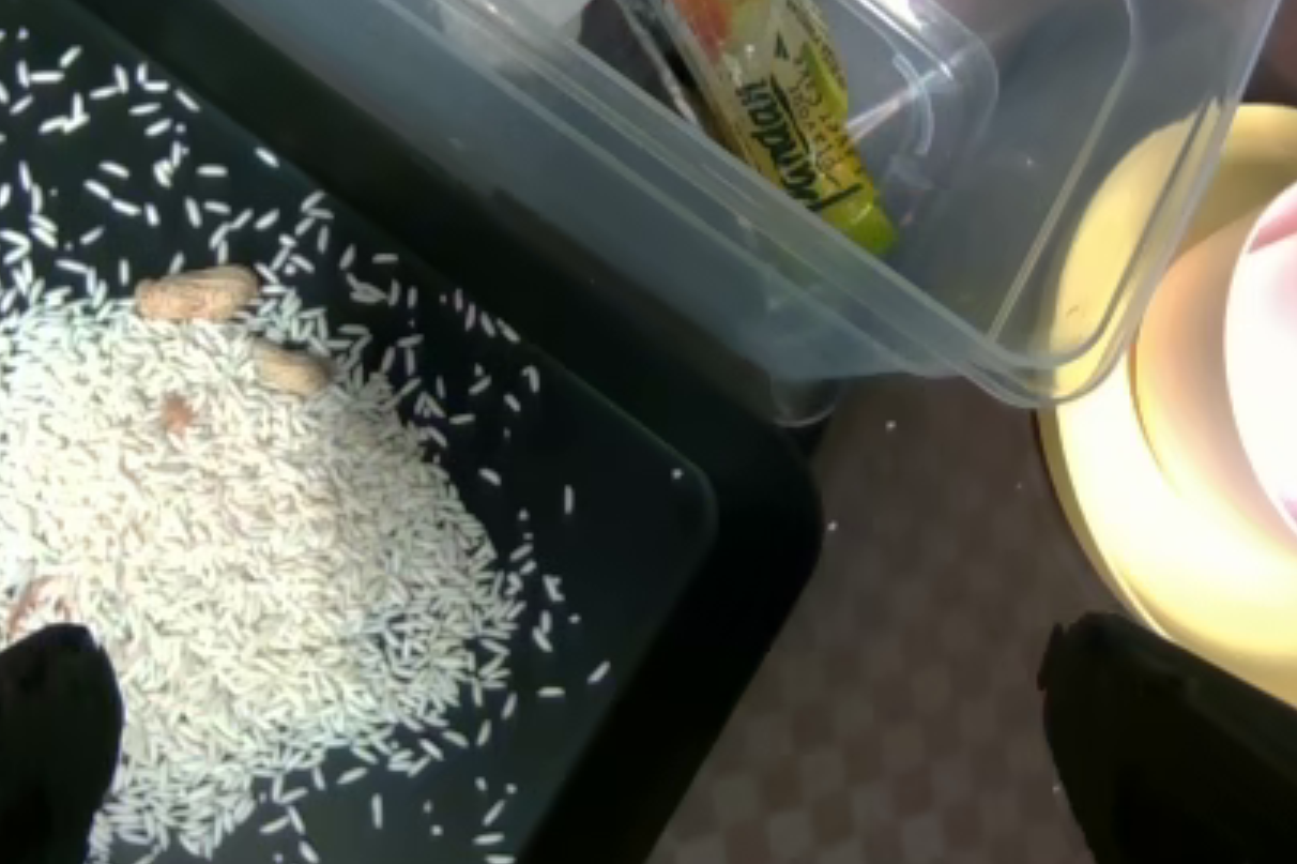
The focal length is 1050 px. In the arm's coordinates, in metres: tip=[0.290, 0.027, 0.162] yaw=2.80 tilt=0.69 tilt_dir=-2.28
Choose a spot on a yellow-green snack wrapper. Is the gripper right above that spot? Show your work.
Yellow-green snack wrapper: pixel (717, 4)
Where the gripper would land: (368, 565)
Offset right in the picture ≈ 0.083 m
Offset up in the picture ≈ 0.146 m
Picture right, in the arm's axes = (cos(yaw), sin(yaw)) = (cos(2.80), sin(2.80)) = (-0.942, 0.335)
Picture up, in the arm's axes = (-sin(yaw), cos(yaw)) = (-0.335, -0.942)
Move = offset right × picture right + offset up × picture up = 0.083 × (-0.942, 0.335) + 0.146 × (-0.335, -0.942) = (-0.127, -0.110) m
New position = tip + move = (0.290, 0.027) + (-0.127, -0.110) = (0.163, -0.083) m
Length of the move = √((-0.127)² + (-0.110)²) = 0.168 m
Lined up (within 0.02 m)? 0.168 ≥ 0.02, so no
